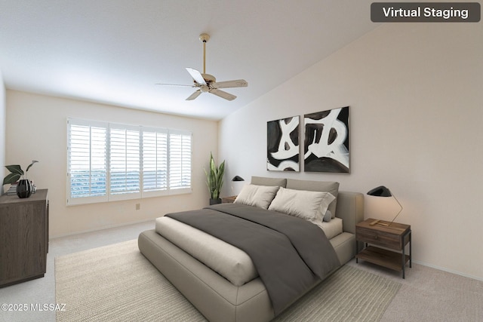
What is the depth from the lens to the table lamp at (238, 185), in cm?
478.5
